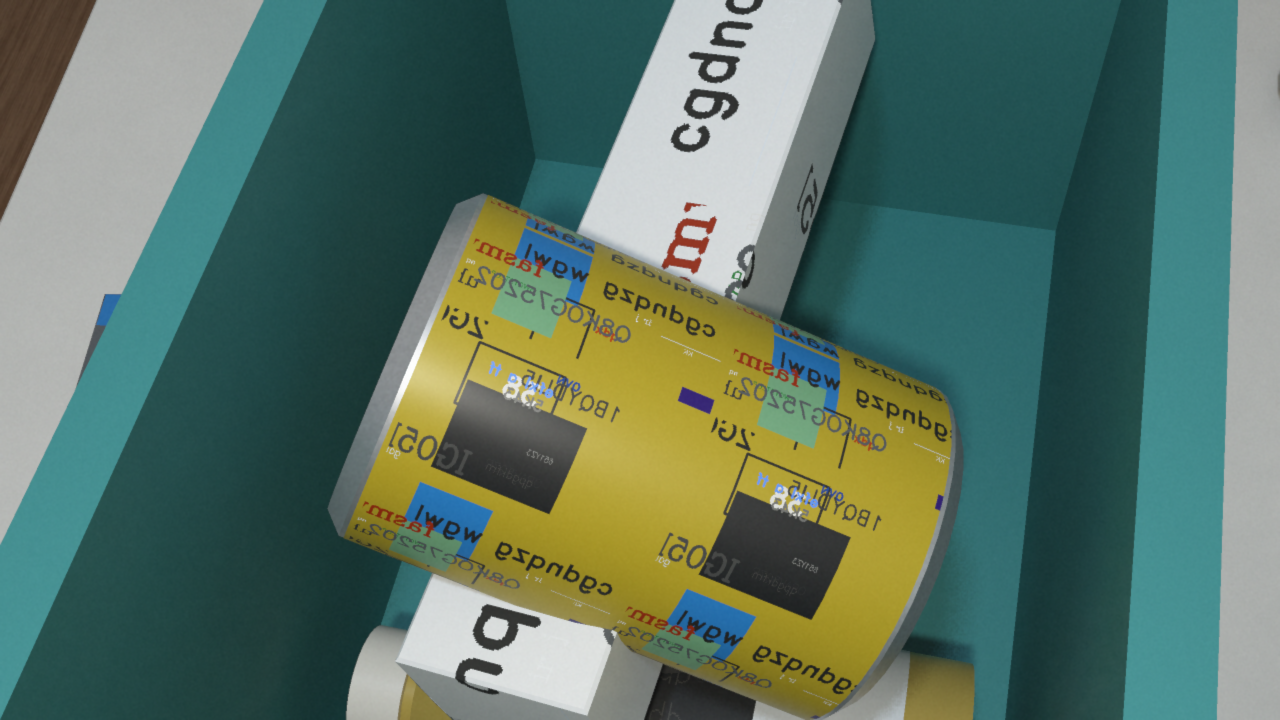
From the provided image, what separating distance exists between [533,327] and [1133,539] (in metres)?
0.109

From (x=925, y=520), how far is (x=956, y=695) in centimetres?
7.8

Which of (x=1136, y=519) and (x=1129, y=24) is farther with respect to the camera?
(x=1129, y=24)

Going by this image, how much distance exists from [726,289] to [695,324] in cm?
4.2

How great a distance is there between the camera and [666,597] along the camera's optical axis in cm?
28.1

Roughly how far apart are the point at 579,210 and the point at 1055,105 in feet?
0.510

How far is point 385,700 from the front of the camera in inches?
14.42

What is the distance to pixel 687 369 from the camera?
279 millimetres

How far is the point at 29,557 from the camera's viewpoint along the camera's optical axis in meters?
0.257

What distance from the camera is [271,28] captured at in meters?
0.320

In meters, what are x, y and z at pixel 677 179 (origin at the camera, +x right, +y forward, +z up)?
(0.009, 0.346, 0.041)

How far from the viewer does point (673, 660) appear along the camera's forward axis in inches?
11.67

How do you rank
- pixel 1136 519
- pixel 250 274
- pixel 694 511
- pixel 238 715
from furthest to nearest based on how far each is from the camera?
pixel 238 715, pixel 250 274, pixel 694 511, pixel 1136 519

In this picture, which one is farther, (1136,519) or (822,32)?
(822,32)

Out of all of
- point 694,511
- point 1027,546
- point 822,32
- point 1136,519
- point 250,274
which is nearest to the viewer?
point 1136,519

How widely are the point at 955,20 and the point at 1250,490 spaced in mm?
159

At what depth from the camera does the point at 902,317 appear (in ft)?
1.541

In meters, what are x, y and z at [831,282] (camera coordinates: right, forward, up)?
(0.060, 0.478, 0.024)

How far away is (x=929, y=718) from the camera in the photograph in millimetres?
337

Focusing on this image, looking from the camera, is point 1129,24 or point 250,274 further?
point 1129,24

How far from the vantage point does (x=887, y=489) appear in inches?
11.09

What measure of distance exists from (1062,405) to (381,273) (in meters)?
0.175

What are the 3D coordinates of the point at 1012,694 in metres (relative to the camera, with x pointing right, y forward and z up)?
(0.097, 0.393, -0.087)
